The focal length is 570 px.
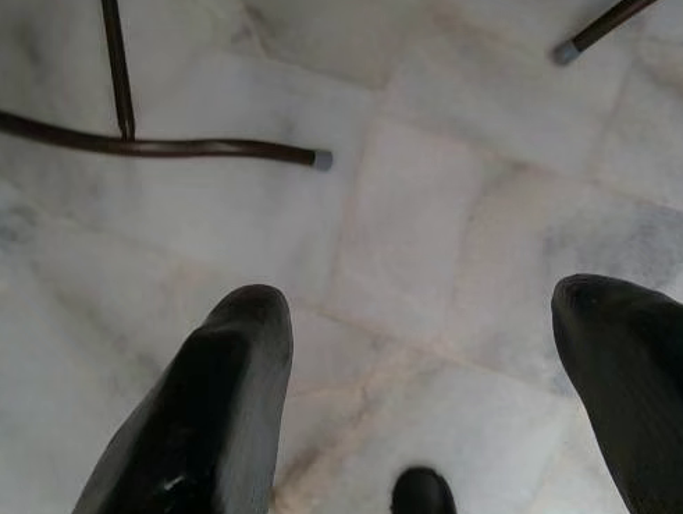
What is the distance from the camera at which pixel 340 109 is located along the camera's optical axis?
744 millimetres

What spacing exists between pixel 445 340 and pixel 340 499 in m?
0.219

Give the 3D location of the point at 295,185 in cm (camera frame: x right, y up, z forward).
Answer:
(-5.9, 9.2, 72.6)

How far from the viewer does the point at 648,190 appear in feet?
2.156

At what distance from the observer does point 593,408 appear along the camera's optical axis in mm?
87

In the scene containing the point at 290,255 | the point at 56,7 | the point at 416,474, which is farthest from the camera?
the point at 56,7

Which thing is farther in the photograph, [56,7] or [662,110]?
[56,7]

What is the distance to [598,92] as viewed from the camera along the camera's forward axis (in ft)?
2.256

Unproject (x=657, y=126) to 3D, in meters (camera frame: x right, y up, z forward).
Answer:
(0.389, 0.161, 0.670)

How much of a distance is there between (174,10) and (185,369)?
880 millimetres

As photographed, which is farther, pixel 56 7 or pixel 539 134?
pixel 56 7

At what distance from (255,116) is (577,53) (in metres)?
0.427

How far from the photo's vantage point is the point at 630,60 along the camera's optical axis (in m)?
0.690

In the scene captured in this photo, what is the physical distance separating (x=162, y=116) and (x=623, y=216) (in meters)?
0.629

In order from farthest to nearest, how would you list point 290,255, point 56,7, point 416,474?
1. point 56,7
2. point 290,255
3. point 416,474

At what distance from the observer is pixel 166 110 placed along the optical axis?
0.803 m

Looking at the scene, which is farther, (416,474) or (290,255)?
(290,255)

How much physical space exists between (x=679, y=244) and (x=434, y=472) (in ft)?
1.285

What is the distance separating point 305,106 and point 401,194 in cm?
18.4

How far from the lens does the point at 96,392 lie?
0.722 m

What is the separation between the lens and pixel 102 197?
78.9cm

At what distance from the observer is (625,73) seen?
0.688 m

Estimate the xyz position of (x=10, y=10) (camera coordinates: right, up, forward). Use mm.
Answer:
(-507, 378, 876)
